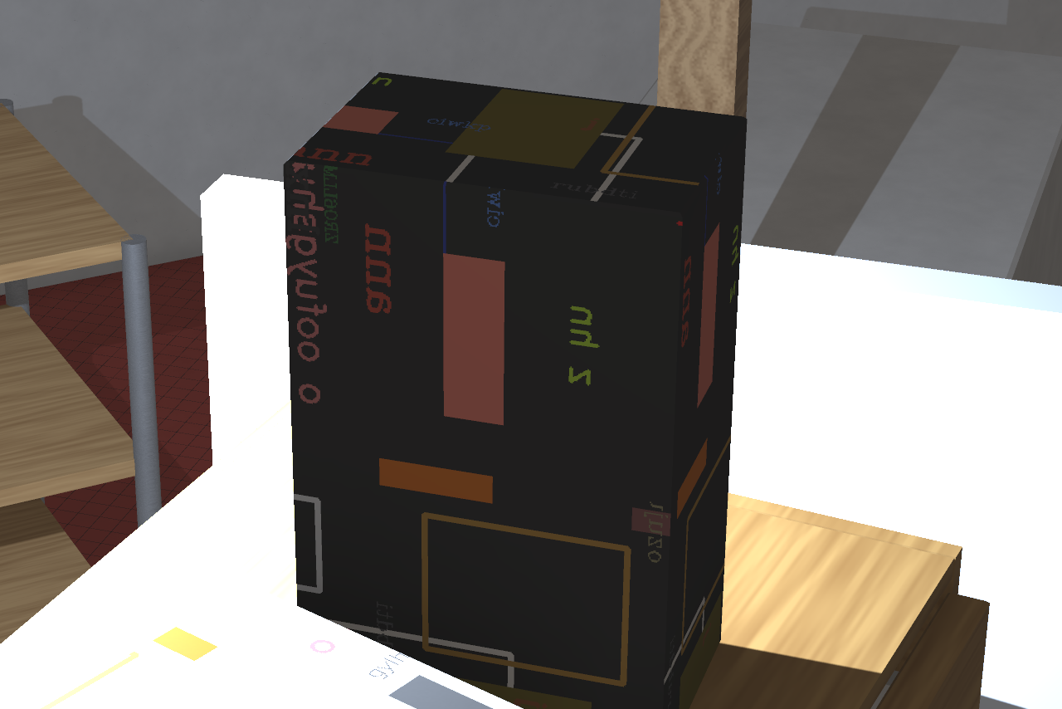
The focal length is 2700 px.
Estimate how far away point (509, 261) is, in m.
0.606
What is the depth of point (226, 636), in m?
0.632
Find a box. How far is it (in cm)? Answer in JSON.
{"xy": [517, 384], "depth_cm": 61.9}
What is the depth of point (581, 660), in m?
0.646
